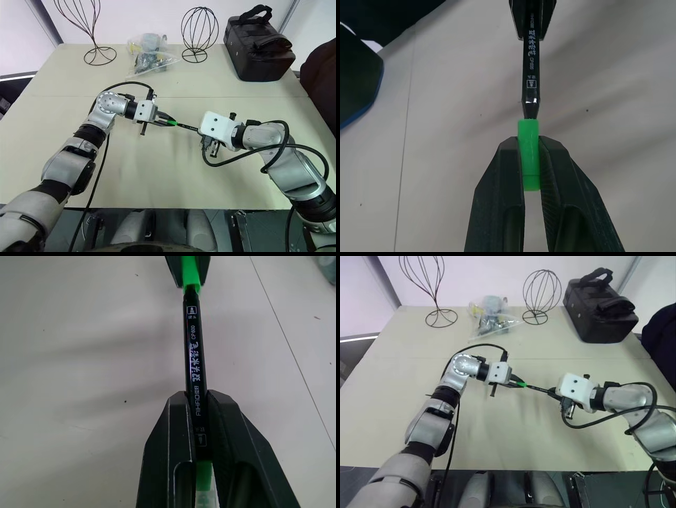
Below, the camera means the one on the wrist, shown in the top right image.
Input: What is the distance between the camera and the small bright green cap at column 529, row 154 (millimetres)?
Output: Around 90 millimetres.
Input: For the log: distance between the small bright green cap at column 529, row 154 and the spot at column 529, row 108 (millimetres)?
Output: Around 27 millimetres.
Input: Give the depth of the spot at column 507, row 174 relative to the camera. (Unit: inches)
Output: Maybe 2.7 inches.
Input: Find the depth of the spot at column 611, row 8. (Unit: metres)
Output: 0.228 metres from the camera.
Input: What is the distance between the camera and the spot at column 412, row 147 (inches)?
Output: About 10.9 inches from the camera.
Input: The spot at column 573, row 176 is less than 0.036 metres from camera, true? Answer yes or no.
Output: No.
